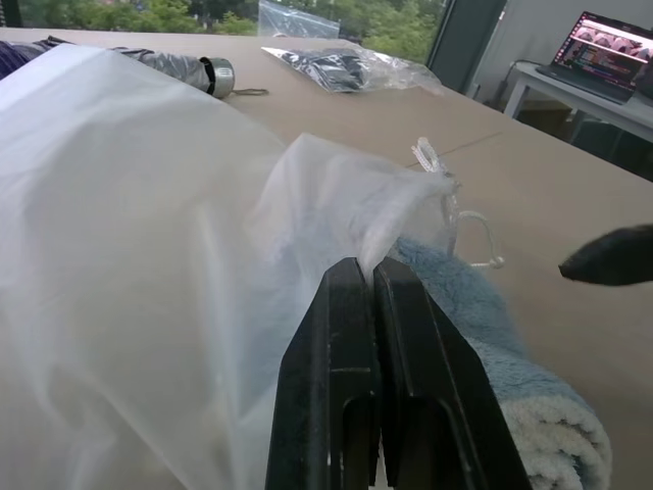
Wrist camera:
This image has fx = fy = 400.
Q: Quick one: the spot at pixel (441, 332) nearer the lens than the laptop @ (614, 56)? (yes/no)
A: Yes
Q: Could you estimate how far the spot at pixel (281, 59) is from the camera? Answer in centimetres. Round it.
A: The depth is 53 cm.
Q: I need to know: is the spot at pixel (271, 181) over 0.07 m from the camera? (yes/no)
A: Yes
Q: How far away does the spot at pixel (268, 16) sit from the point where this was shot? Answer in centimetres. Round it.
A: Its depth is about 87 cm.
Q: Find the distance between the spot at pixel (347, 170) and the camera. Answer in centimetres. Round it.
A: It's about 14 cm away.
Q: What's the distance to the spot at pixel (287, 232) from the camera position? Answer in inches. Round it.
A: The camera is 5 in from the spot at pixel (287, 232).
